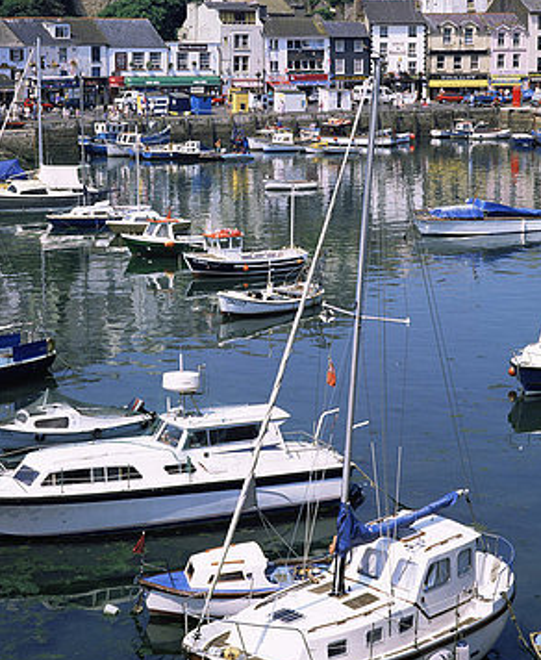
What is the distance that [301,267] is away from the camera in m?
55.9

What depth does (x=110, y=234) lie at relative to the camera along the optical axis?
70295mm

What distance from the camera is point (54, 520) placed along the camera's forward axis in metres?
27.2

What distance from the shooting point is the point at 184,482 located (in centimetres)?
2738

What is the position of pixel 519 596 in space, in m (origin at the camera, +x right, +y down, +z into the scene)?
(5.03, 5.36, 24.69)

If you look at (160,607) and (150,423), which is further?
(150,423)

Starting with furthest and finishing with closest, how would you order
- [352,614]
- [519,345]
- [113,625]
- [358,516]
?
[519,345], [358,516], [113,625], [352,614]

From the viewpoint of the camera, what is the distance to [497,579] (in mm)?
22209

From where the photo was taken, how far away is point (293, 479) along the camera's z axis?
27952 mm

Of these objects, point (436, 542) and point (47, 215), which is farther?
point (47, 215)

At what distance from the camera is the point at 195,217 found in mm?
75898

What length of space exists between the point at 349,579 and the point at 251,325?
2728 centimetres

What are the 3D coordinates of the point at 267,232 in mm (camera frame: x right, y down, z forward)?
(-161, -5605, 69768)

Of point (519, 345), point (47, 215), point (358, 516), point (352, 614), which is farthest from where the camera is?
point (47, 215)

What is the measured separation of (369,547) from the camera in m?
21.8

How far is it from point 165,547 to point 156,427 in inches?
237

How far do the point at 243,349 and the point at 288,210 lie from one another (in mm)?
35715

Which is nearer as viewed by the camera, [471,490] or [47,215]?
[471,490]

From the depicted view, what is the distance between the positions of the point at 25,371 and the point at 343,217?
1539 inches

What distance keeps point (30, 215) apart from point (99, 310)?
28.9 meters

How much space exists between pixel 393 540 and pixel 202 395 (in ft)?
54.2

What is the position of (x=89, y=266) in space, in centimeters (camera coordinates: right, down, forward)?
(-901, -320, 6077)

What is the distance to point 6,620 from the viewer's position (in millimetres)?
24432
